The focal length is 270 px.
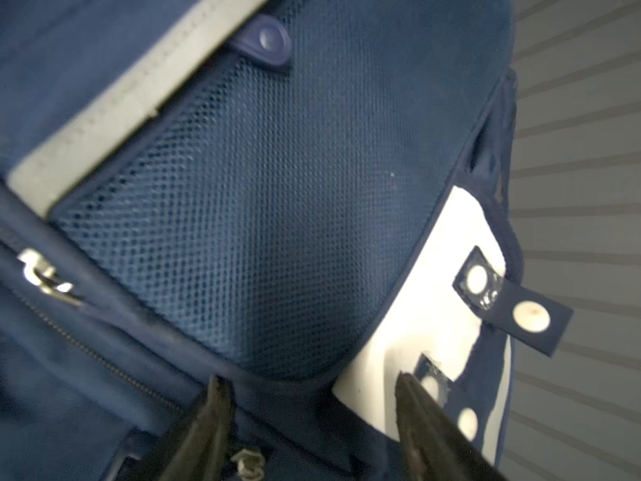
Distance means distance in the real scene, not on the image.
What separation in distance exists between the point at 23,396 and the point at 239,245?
7.2 centimetres

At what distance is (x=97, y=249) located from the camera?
0.200 ft

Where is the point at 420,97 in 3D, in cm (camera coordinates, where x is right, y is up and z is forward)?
(4.7, 6.3, 12.7)

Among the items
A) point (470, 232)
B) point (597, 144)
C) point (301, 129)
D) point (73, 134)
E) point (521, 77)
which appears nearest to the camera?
point (73, 134)

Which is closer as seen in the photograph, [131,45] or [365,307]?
[131,45]

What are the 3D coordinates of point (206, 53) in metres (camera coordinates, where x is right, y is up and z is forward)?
(-0.031, 0.048, 0.072)

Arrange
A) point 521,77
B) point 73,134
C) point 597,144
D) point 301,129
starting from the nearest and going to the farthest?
point 73,134 < point 301,129 < point 597,144 < point 521,77

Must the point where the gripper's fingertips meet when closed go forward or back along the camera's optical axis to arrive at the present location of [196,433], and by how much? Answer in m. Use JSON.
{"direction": "back", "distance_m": 0.031}

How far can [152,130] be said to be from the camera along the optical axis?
70mm

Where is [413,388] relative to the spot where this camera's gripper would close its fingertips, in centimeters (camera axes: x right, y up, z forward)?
(3.2, 0.5, -1.0)

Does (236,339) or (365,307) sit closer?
(236,339)

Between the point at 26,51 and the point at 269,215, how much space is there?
0.067 meters

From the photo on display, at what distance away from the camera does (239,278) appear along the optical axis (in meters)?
0.078

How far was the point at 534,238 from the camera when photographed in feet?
1.311

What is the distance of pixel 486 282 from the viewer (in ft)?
0.480

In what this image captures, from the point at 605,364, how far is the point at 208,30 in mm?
512

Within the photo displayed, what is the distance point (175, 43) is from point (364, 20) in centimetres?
7.4

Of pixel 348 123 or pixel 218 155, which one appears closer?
pixel 218 155

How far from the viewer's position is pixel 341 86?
10.2cm

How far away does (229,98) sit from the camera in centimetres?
7.9

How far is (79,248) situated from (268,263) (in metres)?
0.046

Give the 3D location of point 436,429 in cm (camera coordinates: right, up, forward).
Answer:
(3.0, -4.5, 7.1)

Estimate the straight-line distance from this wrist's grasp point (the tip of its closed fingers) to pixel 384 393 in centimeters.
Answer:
3.2

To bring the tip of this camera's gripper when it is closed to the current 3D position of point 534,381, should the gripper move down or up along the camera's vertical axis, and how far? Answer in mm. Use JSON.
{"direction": "down", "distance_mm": 141}

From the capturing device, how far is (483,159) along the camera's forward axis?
154 mm

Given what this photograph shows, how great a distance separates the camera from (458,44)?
142mm
